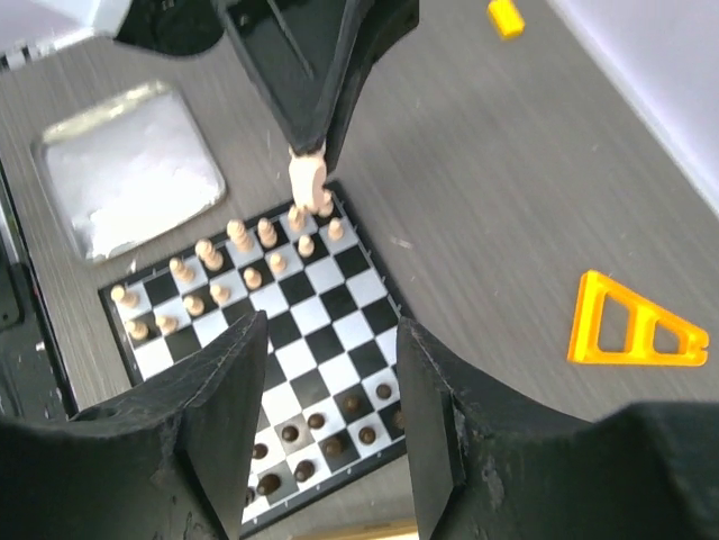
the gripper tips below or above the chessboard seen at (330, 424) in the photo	Above.
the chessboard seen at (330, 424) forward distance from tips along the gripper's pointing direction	9.9 centimetres.
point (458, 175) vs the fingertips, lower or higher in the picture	Higher.
